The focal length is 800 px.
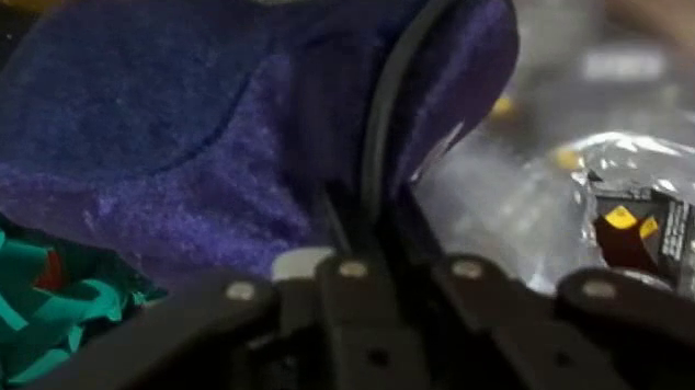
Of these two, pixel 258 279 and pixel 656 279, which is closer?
pixel 258 279

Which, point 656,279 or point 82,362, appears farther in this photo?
point 656,279

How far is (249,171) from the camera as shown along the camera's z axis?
169mm

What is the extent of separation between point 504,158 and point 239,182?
36.3 cm

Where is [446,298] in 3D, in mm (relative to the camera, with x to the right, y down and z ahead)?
(15, 16, 131)

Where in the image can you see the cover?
(177, 94)

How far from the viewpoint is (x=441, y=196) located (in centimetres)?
52.6

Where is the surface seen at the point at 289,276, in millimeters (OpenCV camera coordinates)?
(-10, 14, 141)

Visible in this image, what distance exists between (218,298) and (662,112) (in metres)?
0.422

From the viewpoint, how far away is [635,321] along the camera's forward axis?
0.405ft

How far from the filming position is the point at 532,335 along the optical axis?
0.110 m

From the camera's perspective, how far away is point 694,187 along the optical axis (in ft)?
1.299

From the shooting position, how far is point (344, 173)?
165mm

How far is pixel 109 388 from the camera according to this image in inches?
3.82

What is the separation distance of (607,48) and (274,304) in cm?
42.1

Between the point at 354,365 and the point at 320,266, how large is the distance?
0.113ft

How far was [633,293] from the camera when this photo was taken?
129 millimetres

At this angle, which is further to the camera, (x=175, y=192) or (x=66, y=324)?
(x=66, y=324)
